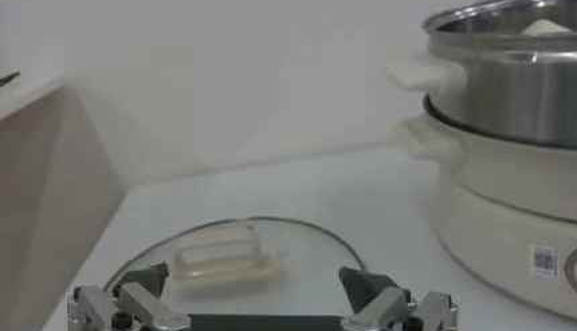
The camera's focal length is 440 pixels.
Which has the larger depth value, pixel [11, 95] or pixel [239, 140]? Pixel [239, 140]
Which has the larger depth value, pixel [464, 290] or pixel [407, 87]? Pixel [464, 290]
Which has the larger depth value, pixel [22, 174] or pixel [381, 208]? Pixel [22, 174]
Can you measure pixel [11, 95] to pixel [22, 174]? ~23.7 cm
